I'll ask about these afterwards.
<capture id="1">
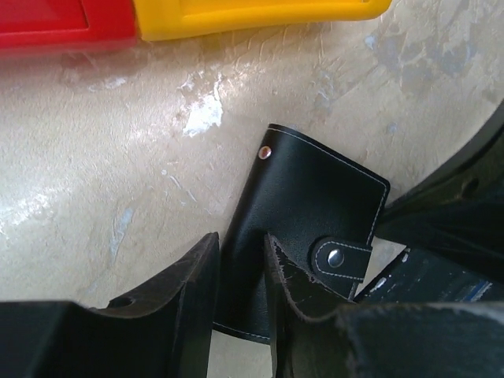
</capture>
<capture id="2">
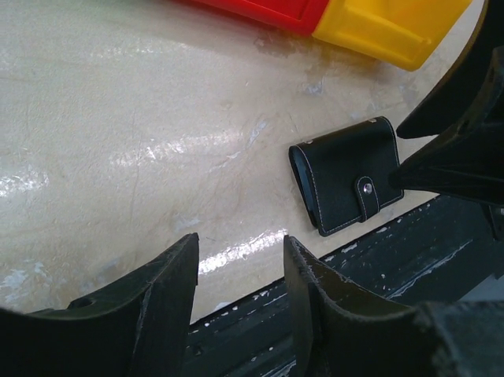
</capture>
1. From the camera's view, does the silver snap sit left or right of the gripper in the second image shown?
Right
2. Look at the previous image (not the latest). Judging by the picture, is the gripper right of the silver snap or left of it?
Left
